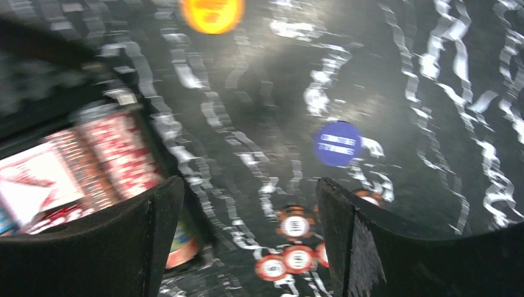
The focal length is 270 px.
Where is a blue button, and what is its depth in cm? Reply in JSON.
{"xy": [337, 143], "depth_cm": 27.0}
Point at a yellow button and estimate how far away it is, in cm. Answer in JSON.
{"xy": [212, 14], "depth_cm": 23.9}
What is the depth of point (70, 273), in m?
0.06
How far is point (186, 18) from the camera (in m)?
0.24
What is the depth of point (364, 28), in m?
0.24
